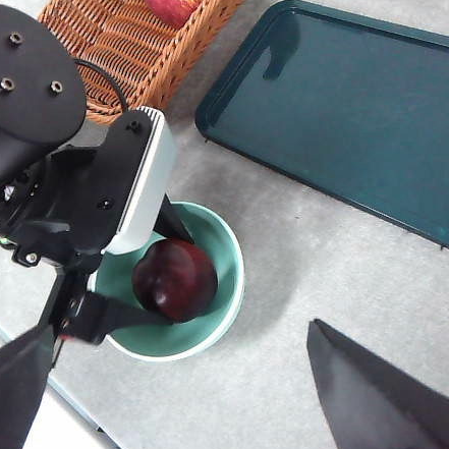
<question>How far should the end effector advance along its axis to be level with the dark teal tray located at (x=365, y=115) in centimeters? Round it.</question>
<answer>28</answer>
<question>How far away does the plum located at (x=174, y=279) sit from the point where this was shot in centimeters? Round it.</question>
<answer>30</answer>
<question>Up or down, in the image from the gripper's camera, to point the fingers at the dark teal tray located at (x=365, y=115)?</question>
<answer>up</answer>
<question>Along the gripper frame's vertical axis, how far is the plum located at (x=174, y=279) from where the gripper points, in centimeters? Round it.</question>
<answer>7 down</answer>
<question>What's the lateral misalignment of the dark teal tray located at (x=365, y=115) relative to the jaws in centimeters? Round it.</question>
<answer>15 to the right</answer>
